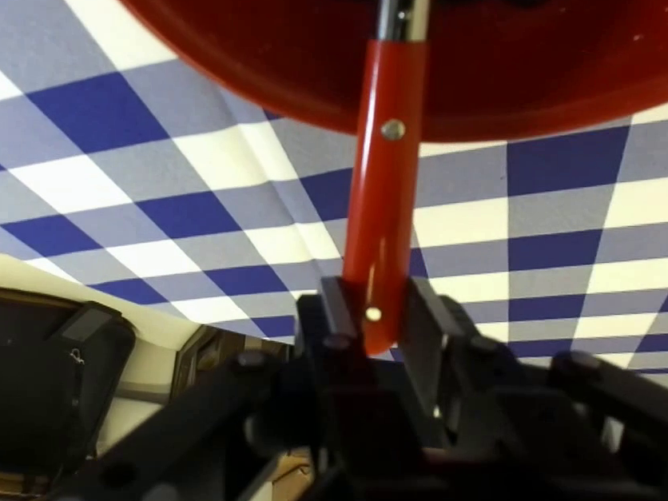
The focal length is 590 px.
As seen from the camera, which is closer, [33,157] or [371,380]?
[371,380]

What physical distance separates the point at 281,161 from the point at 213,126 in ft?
0.121

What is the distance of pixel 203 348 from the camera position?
1.000 m

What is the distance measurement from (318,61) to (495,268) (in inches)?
9.53

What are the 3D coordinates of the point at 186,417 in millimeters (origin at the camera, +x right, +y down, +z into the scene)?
(-25, 29, 99)

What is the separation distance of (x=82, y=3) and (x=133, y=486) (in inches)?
6.40

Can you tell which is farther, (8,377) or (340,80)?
(8,377)

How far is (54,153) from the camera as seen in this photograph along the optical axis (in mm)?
255

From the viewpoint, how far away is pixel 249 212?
0.304 meters

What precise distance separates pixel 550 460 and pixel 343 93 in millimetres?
99

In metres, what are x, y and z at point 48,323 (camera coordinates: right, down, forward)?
(-0.448, 0.115, 0.875)

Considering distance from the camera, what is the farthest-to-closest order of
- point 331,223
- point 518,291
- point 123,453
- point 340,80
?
point 518,291 > point 331,223 > point 340,80 > point 123,453

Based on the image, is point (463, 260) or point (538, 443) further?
point (463, 260)

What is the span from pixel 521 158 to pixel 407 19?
15.5cm

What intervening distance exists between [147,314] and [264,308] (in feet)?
2.015

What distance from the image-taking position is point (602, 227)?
32.3 centimetres

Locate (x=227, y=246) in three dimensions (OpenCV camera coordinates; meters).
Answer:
(-0.063, -0.002, 0.339)

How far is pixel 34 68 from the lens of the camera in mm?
208

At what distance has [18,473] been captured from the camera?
0.839m

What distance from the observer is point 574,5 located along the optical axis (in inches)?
5.91

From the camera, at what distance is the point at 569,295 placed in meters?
0.400

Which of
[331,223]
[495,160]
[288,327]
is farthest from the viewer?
[288,327]

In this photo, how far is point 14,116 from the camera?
23.1cm
